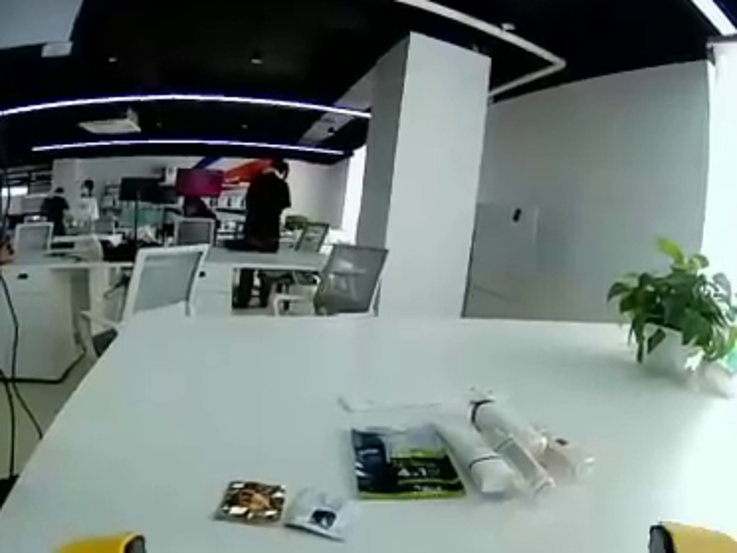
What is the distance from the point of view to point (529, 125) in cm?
358.4

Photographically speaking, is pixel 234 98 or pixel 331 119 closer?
pixel 234 98

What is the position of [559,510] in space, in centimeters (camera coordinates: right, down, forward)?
(20.6, 24.7, 36.4)

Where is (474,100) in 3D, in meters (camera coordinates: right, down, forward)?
(0.811, -1.443, 3.074)

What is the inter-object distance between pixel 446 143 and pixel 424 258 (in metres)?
0.912

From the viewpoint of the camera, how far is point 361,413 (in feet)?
1.928

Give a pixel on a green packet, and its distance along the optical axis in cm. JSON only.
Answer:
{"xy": [405, 466], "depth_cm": 44.7}

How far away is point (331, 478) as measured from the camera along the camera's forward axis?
1.364 feet

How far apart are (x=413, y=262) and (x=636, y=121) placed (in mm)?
2039

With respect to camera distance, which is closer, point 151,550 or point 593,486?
point 151,550

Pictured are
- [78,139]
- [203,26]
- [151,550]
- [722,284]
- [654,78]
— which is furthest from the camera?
[78,139]

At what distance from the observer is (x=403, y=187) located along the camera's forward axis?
3027mm

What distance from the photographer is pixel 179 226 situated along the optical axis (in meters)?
4.073

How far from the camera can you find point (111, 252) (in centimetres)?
228.4

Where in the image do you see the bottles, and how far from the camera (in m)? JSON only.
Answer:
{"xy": [504, 450], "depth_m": 0.443}

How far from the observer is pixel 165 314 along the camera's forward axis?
1.761 m

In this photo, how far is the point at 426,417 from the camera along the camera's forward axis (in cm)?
59.0

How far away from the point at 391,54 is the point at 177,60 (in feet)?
7.686

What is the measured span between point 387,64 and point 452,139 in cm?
94.5
